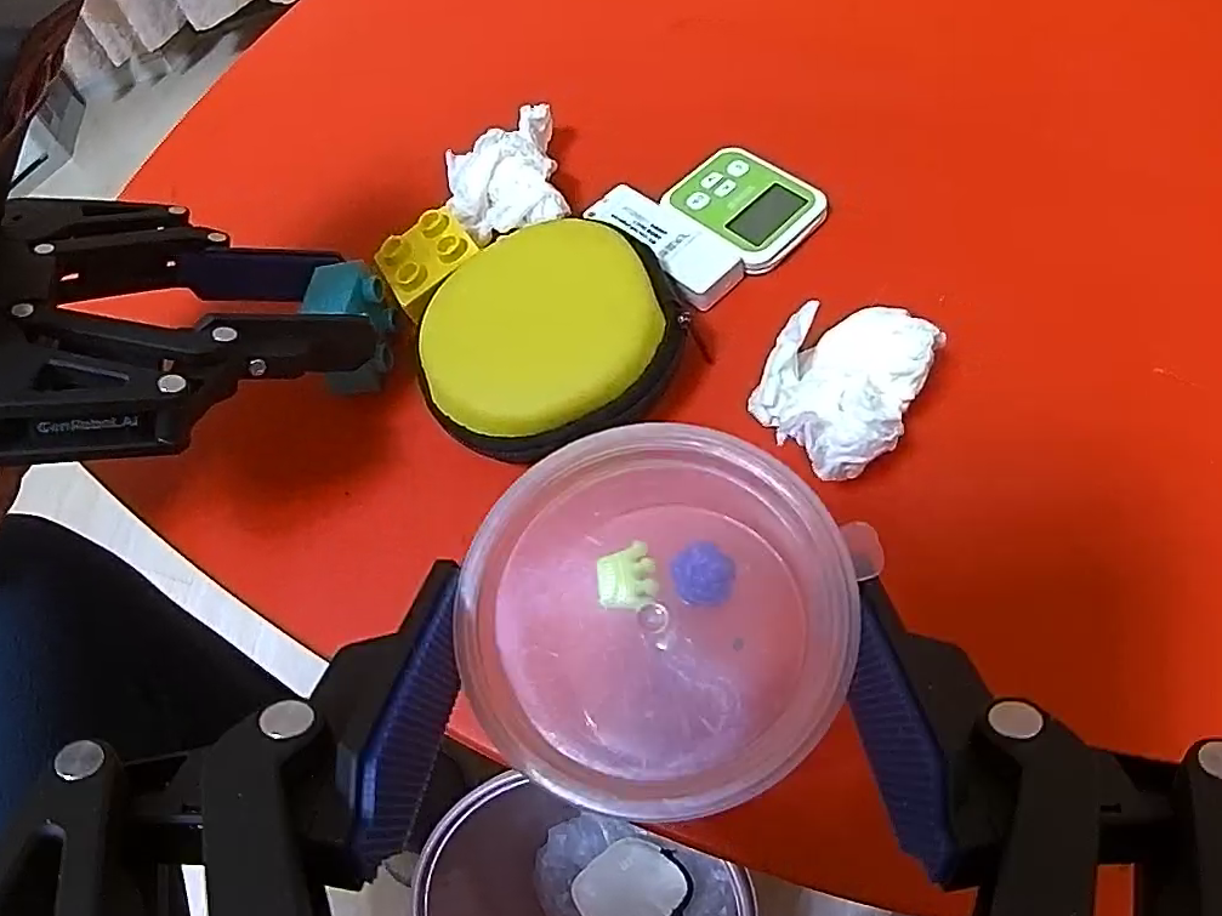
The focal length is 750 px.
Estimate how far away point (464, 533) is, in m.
0.20
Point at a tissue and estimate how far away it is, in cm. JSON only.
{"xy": [837, 396], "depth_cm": 17.6}
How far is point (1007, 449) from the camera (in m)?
0.18
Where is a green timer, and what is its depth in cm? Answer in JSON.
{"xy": [737, 193], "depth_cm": 24.2}
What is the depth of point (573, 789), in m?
0.10
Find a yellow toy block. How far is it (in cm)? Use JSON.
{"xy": [433, 248], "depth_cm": 24.0}
